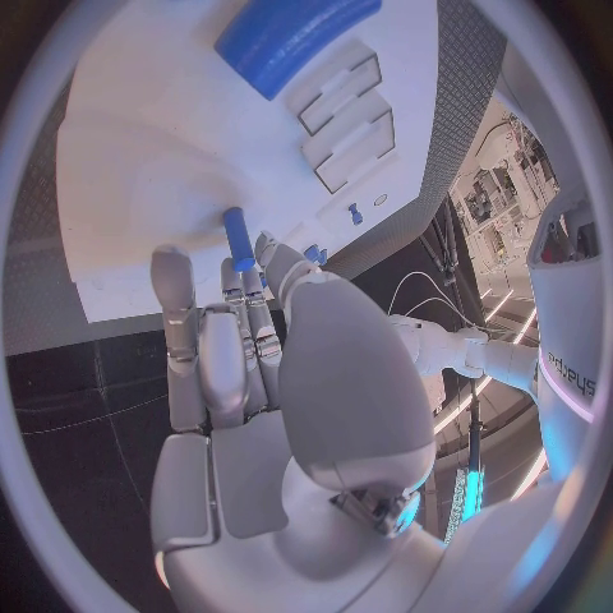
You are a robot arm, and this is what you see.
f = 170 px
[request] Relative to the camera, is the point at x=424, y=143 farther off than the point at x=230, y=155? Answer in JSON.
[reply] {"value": true}
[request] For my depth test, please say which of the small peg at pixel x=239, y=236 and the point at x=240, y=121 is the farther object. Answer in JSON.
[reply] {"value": "small peg at pixel x=239, y=236"}
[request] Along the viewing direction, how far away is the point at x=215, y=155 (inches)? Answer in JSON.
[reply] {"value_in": 3.4}
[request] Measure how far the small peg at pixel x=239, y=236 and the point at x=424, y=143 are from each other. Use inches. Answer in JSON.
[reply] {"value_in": 8.7}
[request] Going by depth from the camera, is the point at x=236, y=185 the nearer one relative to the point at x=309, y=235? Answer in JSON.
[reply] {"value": true}
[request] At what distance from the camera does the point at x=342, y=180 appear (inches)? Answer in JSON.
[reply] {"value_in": 5.2}
